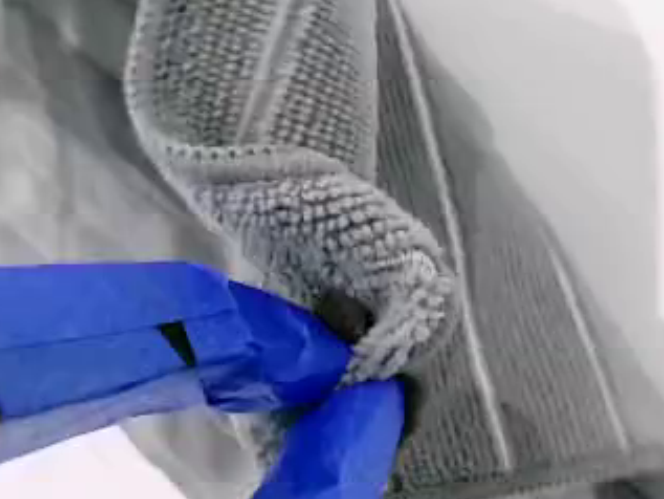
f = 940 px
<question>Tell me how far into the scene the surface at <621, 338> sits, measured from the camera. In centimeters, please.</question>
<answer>The depth is 21 cm.</answer>
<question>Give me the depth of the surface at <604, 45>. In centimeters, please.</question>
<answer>21 cm from the camera.</answer>
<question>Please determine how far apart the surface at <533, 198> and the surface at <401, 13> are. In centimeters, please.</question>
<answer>They're about 6 cm apart.</answer>
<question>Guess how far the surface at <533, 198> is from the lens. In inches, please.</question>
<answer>Estimated at 9 in.</answer>
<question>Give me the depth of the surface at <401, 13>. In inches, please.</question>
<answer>About 10 in.</answer>
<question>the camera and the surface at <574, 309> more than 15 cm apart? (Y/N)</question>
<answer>Y</answer>
